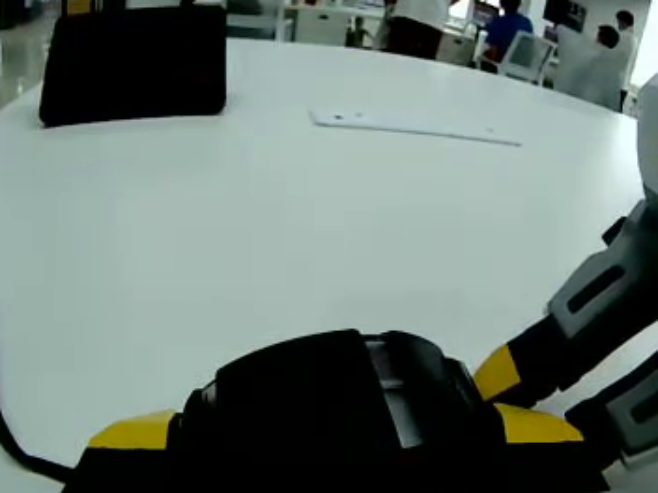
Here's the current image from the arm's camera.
Quick one: the tape @ (339,477) nearer the lens than the point at (657,62)? (Y/N)
Y
Roughly how far is the tape @ (339,477) from the point at (657,62) in the actual scene? Answer in centimeters. Leave out the unit.
656.6
Need depth of the point at (311,96) from the camera. Answer in centimeters. Leave out the unit.
48.7
So how far away from us is the point at (427,152) in this picture? Answer in centimeters. Leave out the unit.
39.1
Depth ordering question: the point at (30,299) in front of the point at (516,253) relative to the camera? (Y/N)
Y
Of the point at (234,90) and the point at (275,73), which has the smaller depth?
point at (234,90)
